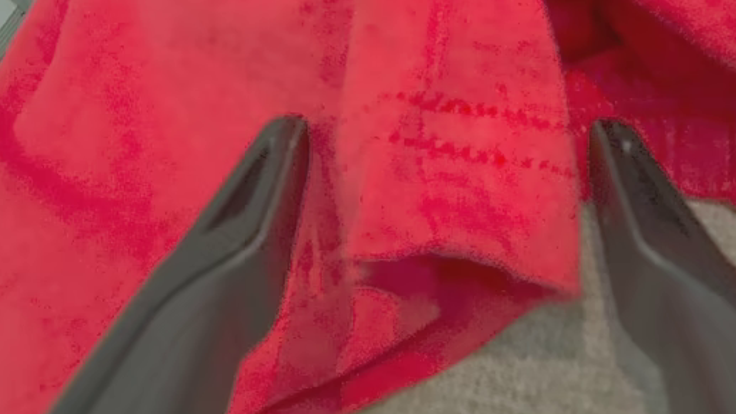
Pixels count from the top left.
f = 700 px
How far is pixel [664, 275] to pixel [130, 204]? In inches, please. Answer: roughly 3.4 in
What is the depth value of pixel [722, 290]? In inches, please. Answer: roughly 2.8 in
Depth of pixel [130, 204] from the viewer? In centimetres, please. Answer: roughly 12.2 cm
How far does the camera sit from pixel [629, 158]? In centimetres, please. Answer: roughly 9.1 cm
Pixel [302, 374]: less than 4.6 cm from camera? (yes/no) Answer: no
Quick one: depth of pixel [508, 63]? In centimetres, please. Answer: roughly 7.2 cm
